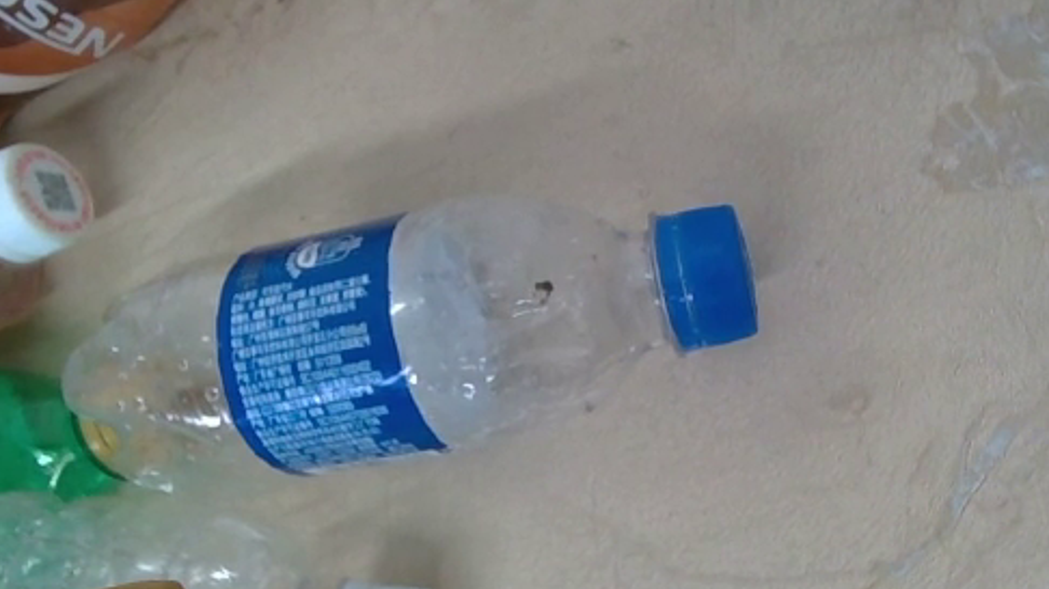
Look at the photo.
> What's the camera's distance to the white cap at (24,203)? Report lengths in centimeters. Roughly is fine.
About 23 centimeters.
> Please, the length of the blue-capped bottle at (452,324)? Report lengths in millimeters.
That's around 153 millimeters.
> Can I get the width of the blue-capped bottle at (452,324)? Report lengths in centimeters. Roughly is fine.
Best guess: 5 centimeters.
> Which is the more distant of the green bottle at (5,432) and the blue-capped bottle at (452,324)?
It would be the green bottle.
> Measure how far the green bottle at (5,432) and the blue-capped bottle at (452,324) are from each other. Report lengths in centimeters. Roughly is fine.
Around 15 centimeters.
